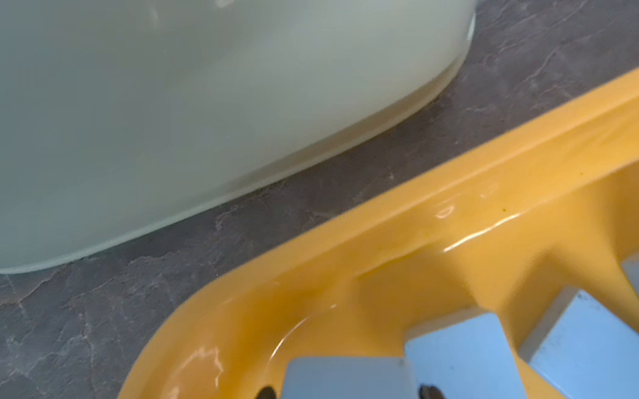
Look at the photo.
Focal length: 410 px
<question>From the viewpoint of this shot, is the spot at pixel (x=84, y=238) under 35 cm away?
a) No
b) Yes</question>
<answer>b</answer>
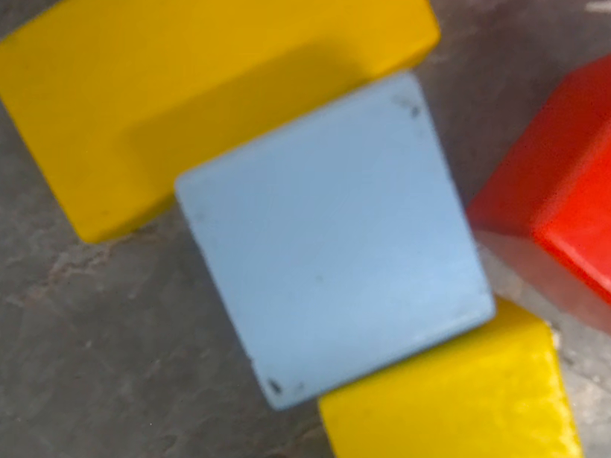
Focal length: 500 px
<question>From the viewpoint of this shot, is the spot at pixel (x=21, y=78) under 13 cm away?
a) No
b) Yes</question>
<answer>b</answer>
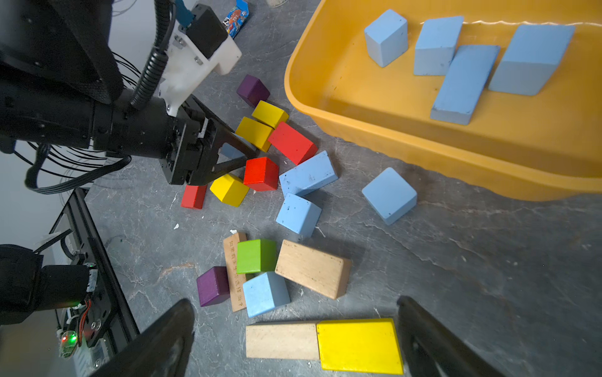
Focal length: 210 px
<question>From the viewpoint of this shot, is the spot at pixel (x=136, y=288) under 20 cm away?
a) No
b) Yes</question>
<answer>a</answer>
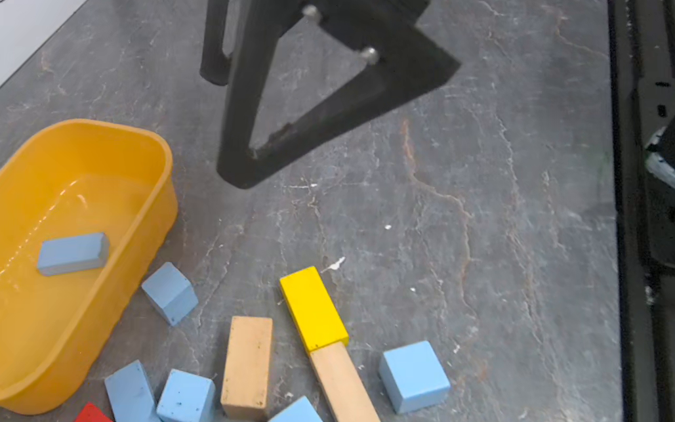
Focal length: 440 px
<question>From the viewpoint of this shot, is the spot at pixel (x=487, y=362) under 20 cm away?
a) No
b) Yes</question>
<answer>a</answer>
